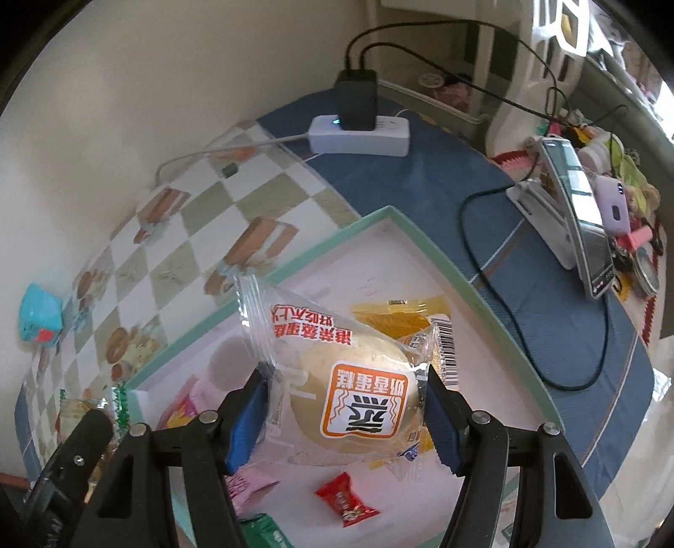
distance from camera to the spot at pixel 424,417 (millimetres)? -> 94
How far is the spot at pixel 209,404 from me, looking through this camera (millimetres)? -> 175
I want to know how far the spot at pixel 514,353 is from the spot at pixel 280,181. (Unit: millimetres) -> 279
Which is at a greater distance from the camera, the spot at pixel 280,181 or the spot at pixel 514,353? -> spot at pixel 280,181
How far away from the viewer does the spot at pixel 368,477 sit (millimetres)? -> 153
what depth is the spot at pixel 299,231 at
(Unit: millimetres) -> 235
